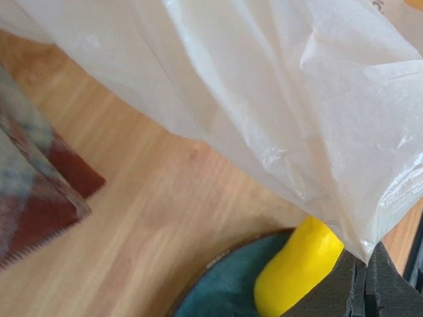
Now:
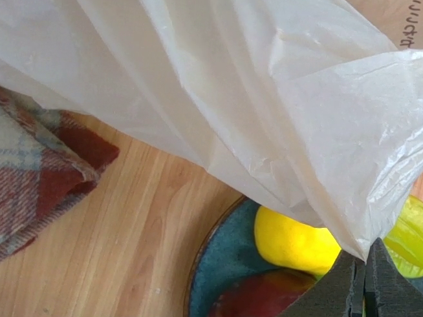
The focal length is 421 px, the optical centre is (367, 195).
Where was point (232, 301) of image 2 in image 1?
out of view
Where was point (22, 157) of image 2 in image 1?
[7, 180]
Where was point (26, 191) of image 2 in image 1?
[3, 220]
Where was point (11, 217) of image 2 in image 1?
out of view
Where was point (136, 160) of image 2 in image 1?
[116, 194]
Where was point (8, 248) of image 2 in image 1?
out of view
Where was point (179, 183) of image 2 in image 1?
[157, 225]
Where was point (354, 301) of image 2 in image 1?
on the gripper
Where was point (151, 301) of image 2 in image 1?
out of view
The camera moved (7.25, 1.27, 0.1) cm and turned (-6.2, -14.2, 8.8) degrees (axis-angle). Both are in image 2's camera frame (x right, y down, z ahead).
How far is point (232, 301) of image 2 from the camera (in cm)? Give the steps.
Same point in image 1: out of view, so can't triangulate
Depth by eye ≈ 27.0 cm
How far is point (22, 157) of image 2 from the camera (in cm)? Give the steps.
Same point in image 1: (7, 180)
Lens distortion: too large to triangulate
Depth by eye ≈ 22.8 cm
